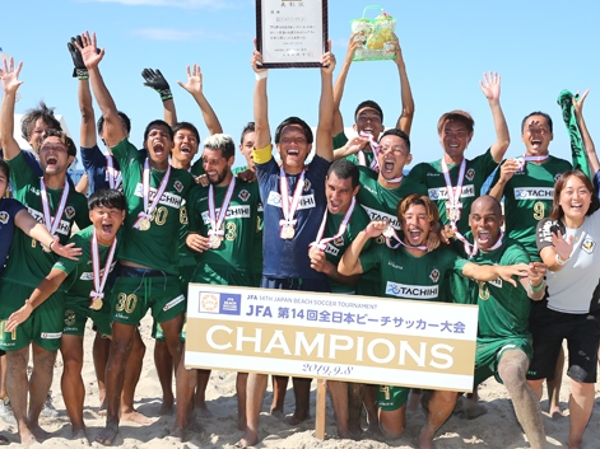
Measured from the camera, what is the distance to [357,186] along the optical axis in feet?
17.9

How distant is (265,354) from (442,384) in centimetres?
128

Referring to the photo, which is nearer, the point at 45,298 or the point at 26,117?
the point at 45,298

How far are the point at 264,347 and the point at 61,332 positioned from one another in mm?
1563

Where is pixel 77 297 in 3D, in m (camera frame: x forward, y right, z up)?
(5.67, -1.74, -0.57)

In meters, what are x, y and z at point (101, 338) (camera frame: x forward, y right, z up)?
(6.34, -1.73, -1.00)

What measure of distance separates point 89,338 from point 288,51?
4.79 metres

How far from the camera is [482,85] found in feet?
19.9

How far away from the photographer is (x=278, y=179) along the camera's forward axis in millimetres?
5547

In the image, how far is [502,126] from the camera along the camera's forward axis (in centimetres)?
597

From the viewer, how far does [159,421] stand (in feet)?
19.9

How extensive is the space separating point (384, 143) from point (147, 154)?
6.33ft

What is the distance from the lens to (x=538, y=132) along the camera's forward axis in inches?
239

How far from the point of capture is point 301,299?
5282 millimetres

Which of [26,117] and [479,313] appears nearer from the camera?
[479,313]

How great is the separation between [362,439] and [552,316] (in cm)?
168

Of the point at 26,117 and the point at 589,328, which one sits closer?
the point at 589,328

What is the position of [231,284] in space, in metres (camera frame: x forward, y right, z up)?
(5.66, -0.53, -0.46)

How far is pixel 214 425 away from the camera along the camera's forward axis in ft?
19.6

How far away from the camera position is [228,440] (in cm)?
561

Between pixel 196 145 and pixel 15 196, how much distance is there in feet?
4.94
